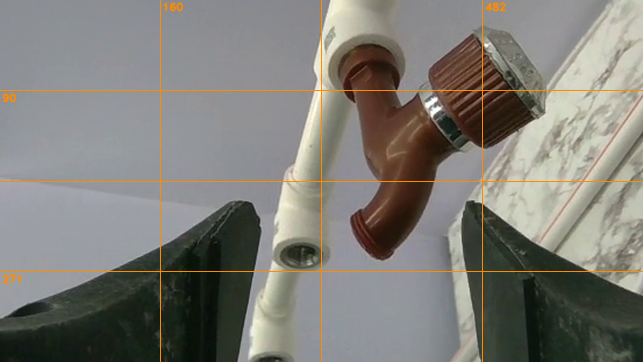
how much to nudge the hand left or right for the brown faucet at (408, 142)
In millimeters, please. 17 mm right, approximately.
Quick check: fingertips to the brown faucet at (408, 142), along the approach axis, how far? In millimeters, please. Estimated 34 mm.
